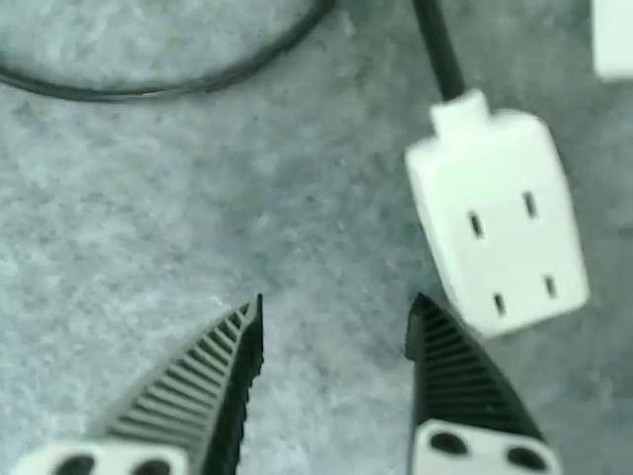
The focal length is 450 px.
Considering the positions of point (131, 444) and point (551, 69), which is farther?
point (551, 69)

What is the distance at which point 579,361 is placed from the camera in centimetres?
14.9

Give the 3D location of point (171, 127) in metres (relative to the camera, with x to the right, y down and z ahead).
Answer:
(-0.037, -0.029, 0.123)

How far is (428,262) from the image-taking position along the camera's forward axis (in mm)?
137

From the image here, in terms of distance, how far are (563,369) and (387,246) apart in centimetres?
7.5

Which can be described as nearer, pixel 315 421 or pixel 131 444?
pixel 131 444

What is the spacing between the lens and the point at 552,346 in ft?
0.482

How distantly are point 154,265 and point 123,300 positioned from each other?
0.016 meters

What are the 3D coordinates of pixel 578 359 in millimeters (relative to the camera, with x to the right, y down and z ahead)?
(89, 41, 149)

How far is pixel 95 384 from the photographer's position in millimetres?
152

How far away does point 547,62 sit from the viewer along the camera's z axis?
11.7cm

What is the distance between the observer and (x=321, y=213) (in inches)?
5.17

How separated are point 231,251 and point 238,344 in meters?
0.038

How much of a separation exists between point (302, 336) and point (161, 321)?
4.5cm

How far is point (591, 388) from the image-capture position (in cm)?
15.3

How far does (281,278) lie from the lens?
138mm
